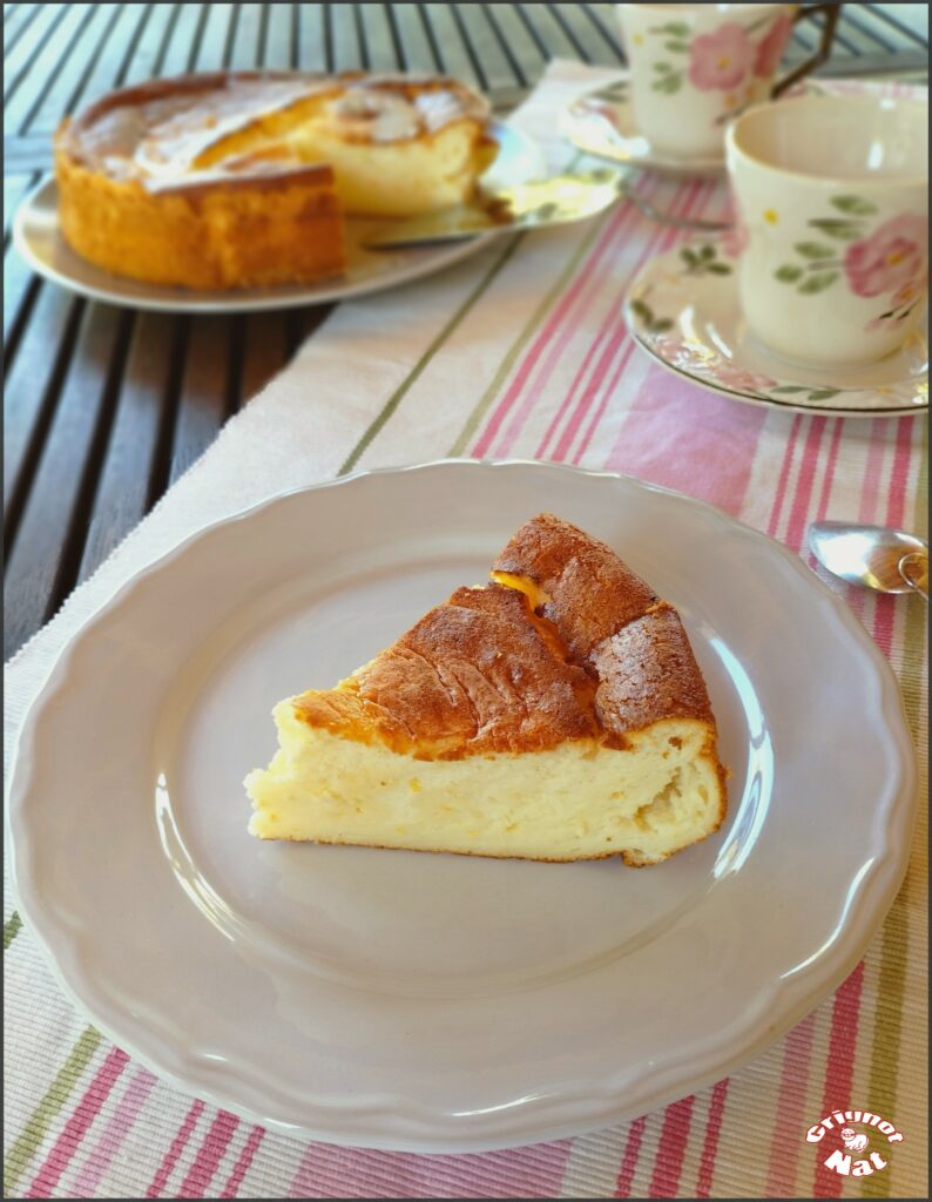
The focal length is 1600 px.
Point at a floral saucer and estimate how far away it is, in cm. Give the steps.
Location: (623, 136)
Edge pixels: (568, 107), (717, 174)
Size in the image = sqrt((717 - 568)^2 + (174 - 107)^2) = 163 px
Real size ≈ 7.7 cm
Distance from the camera = focal length * real size / size in the image = 1600 * 7.7 / 163 = 75.6 cm
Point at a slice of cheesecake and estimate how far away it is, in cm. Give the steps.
Location: (512, 723)
Edge pixels: (249, 782), (700, 681)
Size in the image = sqrt((700 - 249)^2 + (782 - 681)^2) = 462 px
Real size ≈ 14.0 cm
Distance from the camera = focal length * real size / size in the image = 1600 * 14.0 / 462 = 48.5 cm
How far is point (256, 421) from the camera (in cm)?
62.2
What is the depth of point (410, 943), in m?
0.46
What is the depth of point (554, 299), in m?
0.68
